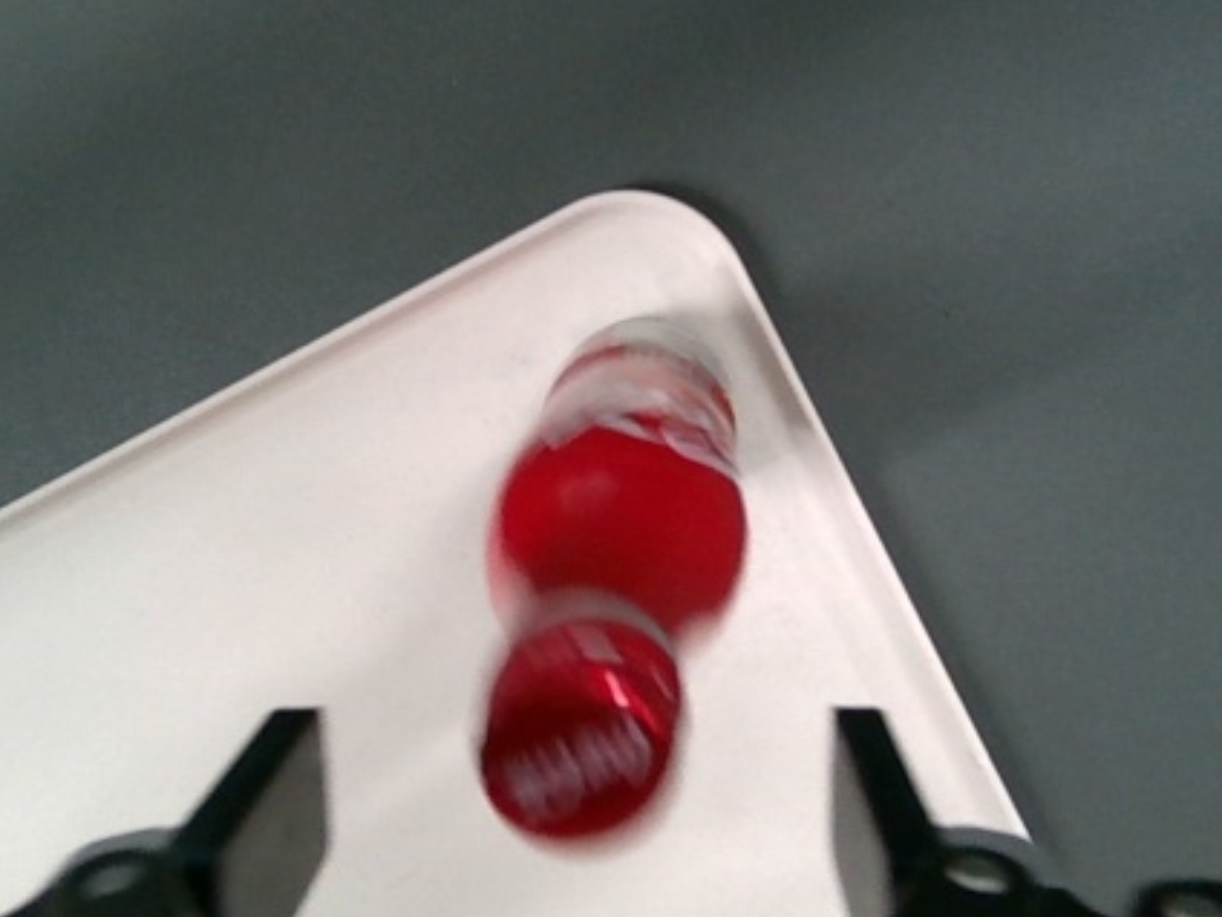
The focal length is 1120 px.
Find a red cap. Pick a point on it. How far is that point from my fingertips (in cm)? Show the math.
Where the fingertips would meet: at (563, 752), depth ≈ 15.5 cm
Red cap: at (583, 702), depth ≈ 14.9 cm
Ahead = object depth - fingertip depth = 14.9 - 15.5 = -0.6 cm
Right of the fingertips ≈ 0.3 cm
Down from the fingertips ≈ -0.9 cm
Total distance = √(ahead² + right² + down²) = √((-0.6)² + 0.3² + (-0.9)²) = 1.1 cm
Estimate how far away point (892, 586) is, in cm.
31.8
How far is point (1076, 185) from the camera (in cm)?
30.0
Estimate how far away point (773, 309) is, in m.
0.309
